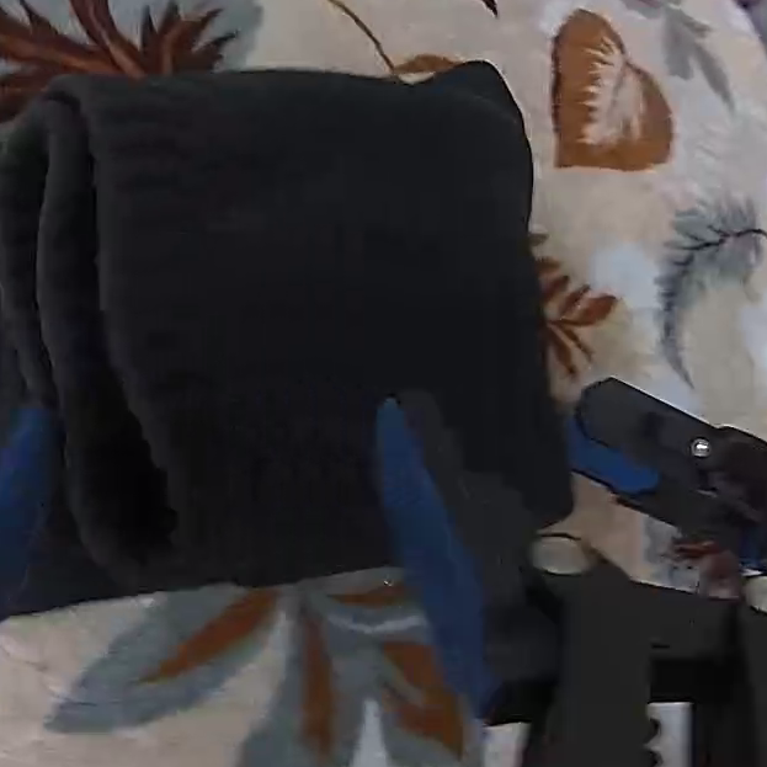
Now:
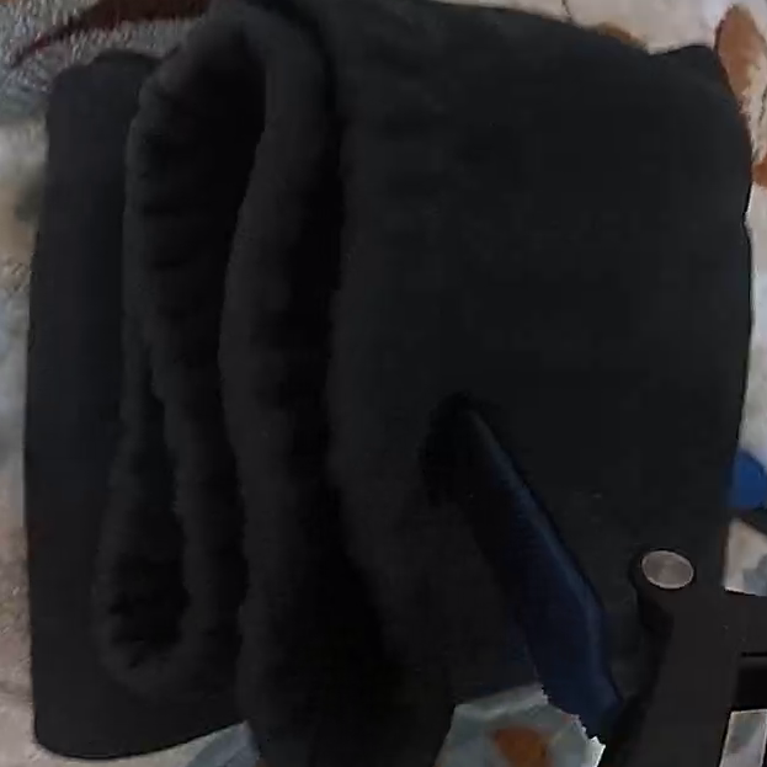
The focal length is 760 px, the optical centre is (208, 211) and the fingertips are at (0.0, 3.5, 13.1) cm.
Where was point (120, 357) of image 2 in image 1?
out of view
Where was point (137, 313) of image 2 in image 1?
[11, 313]
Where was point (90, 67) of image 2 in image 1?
out of view
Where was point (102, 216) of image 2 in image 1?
out of view
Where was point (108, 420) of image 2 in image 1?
out of view
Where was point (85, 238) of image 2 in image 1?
out of view
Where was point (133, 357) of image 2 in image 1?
[6, 347]
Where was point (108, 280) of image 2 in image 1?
out of view
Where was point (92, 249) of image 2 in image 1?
out of view
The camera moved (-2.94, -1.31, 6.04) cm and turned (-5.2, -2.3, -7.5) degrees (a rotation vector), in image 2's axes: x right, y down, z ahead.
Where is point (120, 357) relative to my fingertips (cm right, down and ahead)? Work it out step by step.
Same point in image 1: out of view, so can't triangulate
Depth by eye: about 11.6 cm
Right of the camera = (x - centre x) * depth / focal length = (120 - 208) * 11.6 / 760 = -1.3 cm
Down from the camera = (y - centre y) * depth / focal length = (357 - 211) * 11.6 / 760 = 2.2 cm
From the fingertips = (right, down, depth) - fingertips = (-1.3, 2.2, 11.6) - (0.0, 3.5, 13.1) = (-1.3, -1.3, -1.5) cm
Would closing now pinch that exact spot? maybe
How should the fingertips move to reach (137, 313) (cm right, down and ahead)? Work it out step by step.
Same point in image 1: (11, 313)
Lens distortion: too large to triangulate
Depth by eye: about 11.2 cm
Right of the camera = (x - centre x) * depth / focal length = (137 - 208) * 11.2 / 760 = -1.0 cm
Down from the camera = (y - centre y) * depth / focal length = (313 - 211) * 11.2 / 760 = 1.5 cm
From the fingertips = (right, down, depth) - fingertips = (-1.0, 1.5, 11.2) - (0.0, 3.5, 13.1) = (-1.0, -2.0, -1.9) cm
Would closing now pinch that exact spot? no
